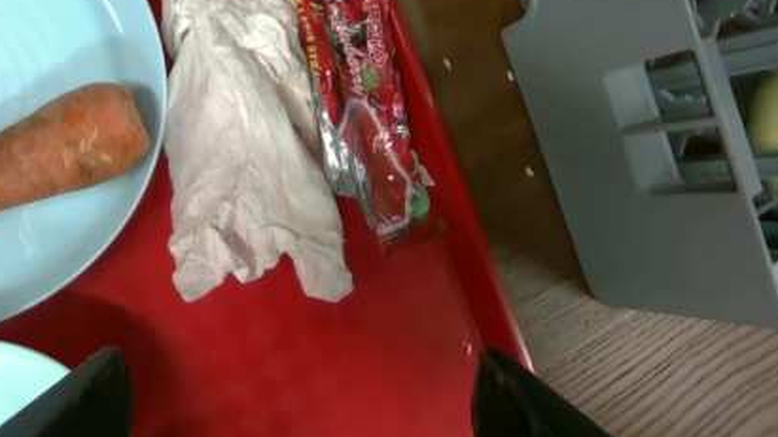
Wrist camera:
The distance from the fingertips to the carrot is 15 centimeters.
